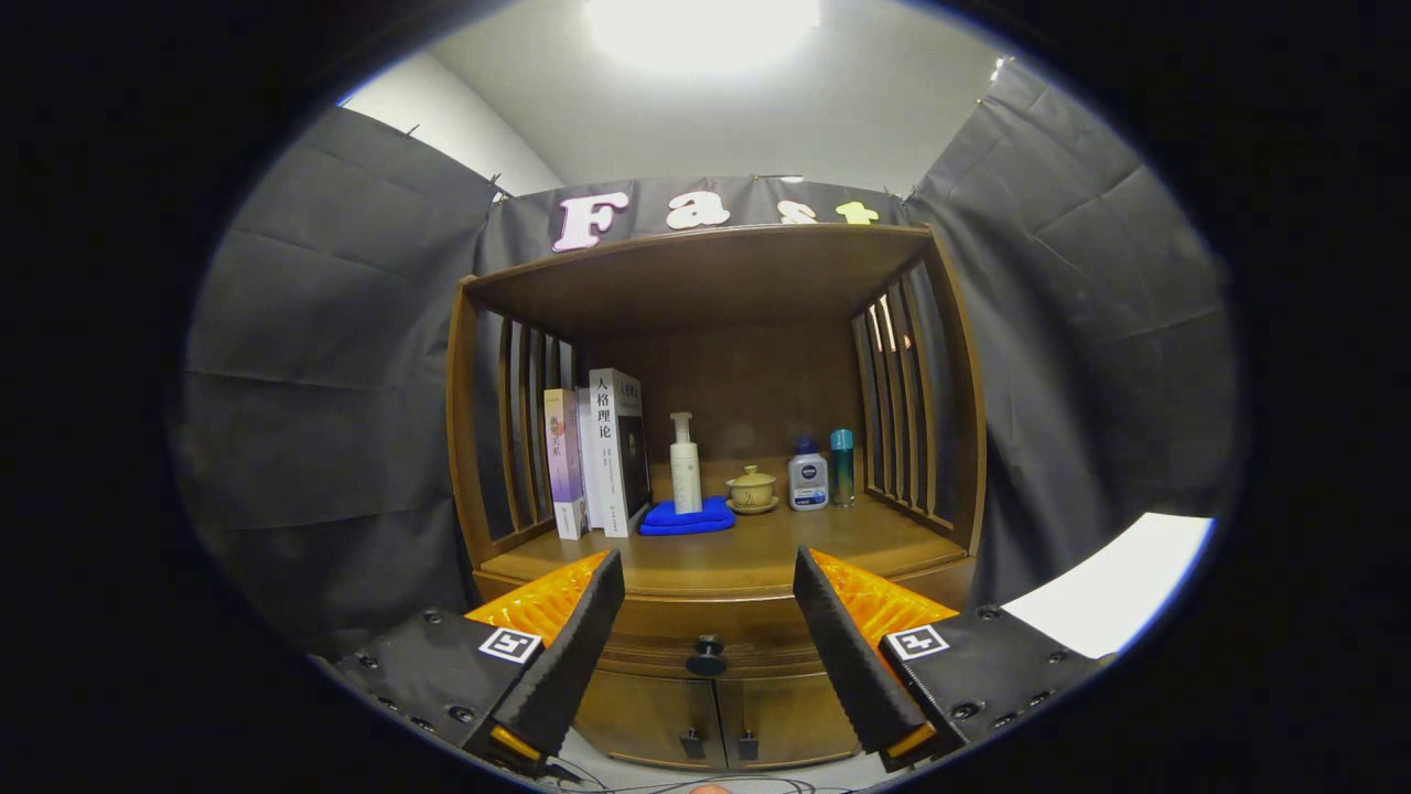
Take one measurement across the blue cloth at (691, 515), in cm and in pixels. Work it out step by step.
True size ~ 12.5 cm
Edge pixels: (643, 520), (732, 512)
Size in pixels = sqrt((732 - 643)**2 + (520 - 512)**2) = 89 px
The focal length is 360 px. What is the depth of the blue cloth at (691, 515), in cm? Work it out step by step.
Distance from the camera = focal length * true size / size in pixels = 360 * 12.5 / 89 = 50.6 cm
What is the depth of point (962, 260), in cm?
103.3
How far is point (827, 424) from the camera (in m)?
0.635
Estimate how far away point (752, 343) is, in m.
0.654
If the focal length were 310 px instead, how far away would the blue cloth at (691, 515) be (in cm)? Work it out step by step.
Distance from the camera = focal length * true size / size in pixels = 310 * 12.5 / 89 = 43.5 cm
